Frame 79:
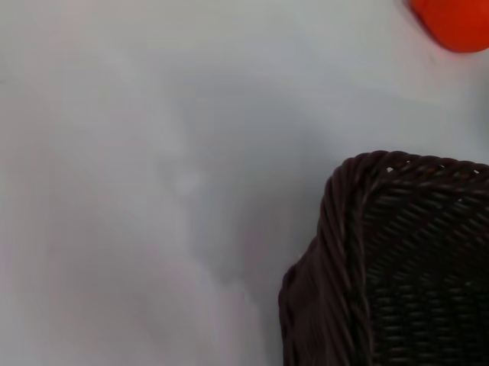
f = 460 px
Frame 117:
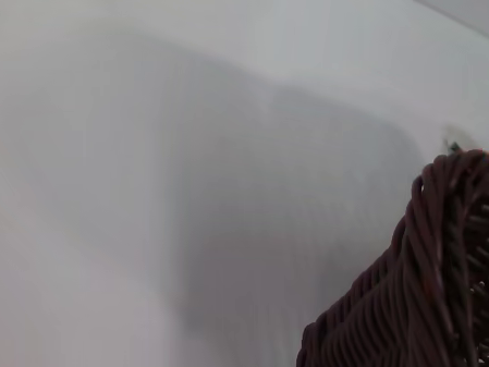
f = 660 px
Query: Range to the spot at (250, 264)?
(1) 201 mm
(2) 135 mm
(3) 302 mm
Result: 3
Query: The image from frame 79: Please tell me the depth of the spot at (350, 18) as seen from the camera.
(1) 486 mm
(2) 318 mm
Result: 2
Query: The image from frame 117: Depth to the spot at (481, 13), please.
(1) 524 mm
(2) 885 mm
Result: 1
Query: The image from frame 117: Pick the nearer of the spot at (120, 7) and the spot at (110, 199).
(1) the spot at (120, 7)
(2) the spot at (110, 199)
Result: 2
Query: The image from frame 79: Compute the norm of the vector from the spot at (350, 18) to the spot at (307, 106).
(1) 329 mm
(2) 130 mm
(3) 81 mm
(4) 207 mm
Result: 3
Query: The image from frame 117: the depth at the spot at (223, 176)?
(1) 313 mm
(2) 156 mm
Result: 1
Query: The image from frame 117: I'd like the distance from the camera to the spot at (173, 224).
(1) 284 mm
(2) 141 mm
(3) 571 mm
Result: 1
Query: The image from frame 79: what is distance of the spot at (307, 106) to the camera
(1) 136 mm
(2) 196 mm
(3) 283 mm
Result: 3
